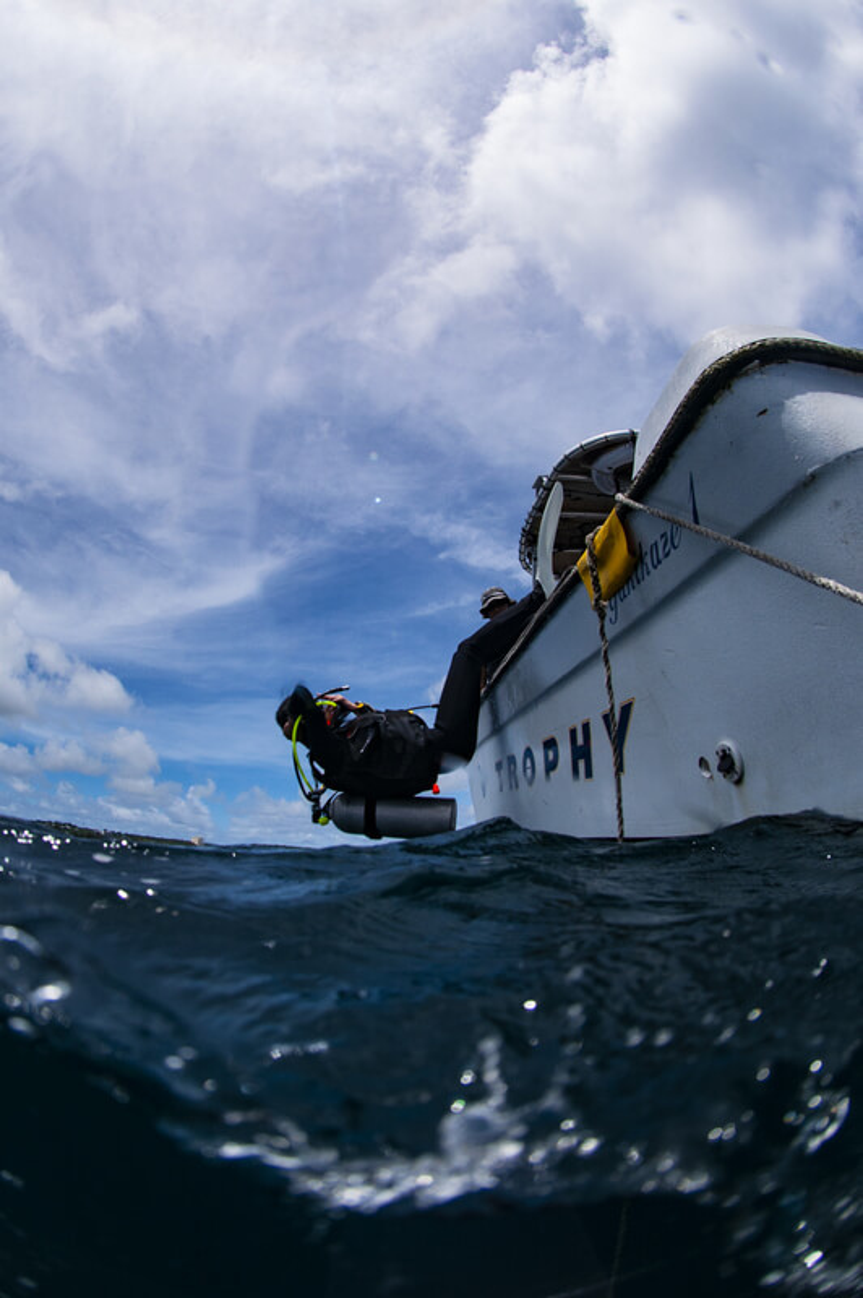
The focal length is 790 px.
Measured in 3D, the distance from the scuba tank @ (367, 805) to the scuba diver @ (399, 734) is 0.40m.
